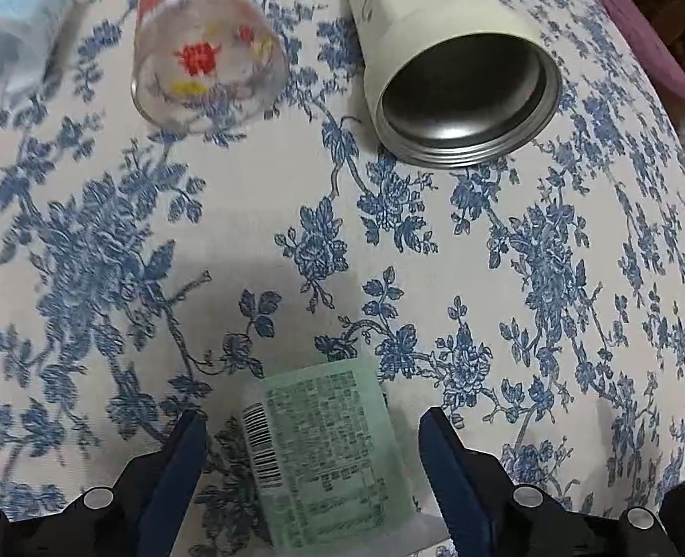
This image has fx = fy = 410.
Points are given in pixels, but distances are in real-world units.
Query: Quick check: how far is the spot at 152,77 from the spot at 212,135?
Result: 5.1 cm
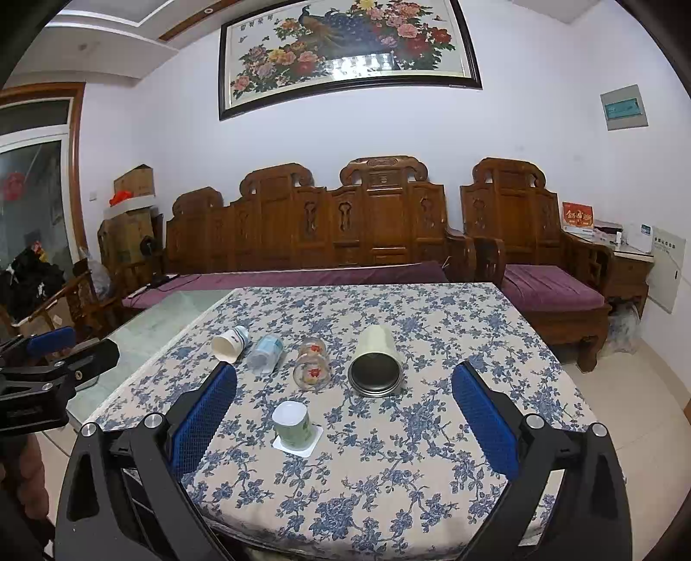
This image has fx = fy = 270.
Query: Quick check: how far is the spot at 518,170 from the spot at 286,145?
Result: 150.4 cm
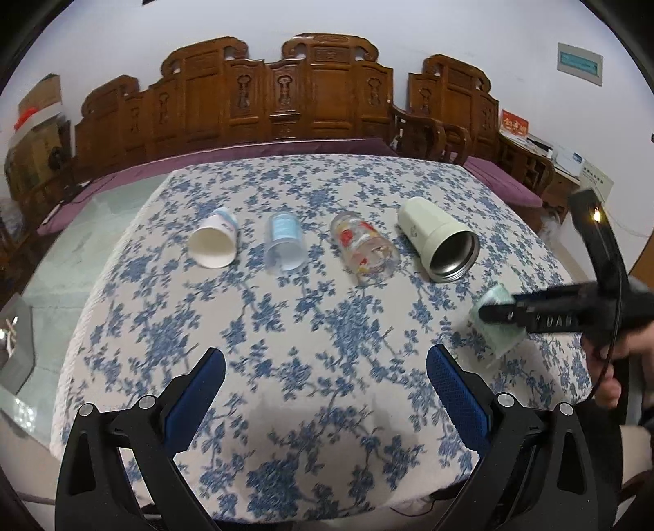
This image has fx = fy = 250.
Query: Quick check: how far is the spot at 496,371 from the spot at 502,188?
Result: 104.6 cm
